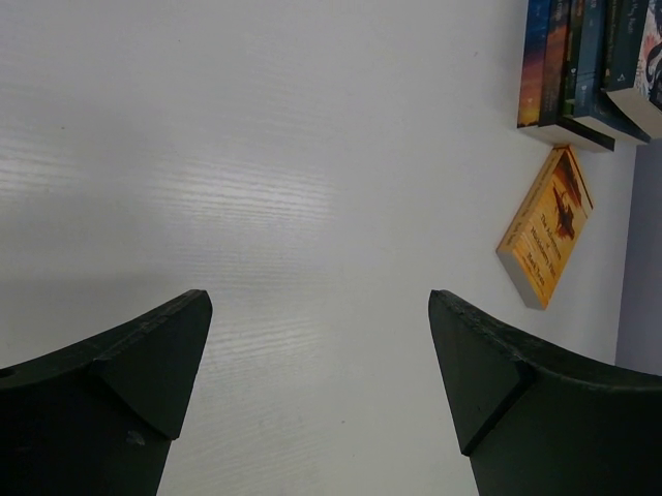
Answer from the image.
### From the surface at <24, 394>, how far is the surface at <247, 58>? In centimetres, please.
23.6

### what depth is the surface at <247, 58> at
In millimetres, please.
250

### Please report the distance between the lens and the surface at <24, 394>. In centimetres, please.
6.2

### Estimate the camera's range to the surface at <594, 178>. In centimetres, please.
57.0

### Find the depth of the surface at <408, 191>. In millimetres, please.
346

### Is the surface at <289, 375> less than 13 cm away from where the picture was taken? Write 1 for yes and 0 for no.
0

